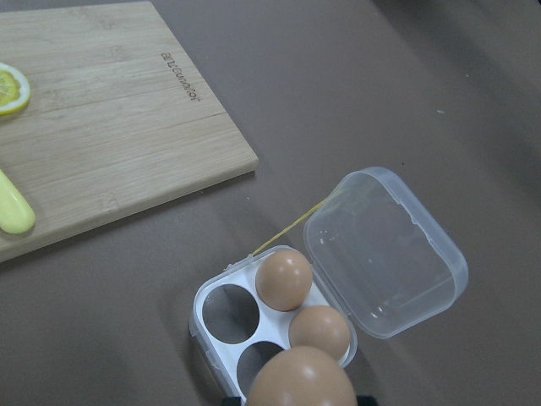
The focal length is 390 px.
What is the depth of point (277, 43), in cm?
52.0
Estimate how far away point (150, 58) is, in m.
0.41
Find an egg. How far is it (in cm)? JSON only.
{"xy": [284, 274], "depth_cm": 28.0}
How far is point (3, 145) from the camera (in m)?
0.30
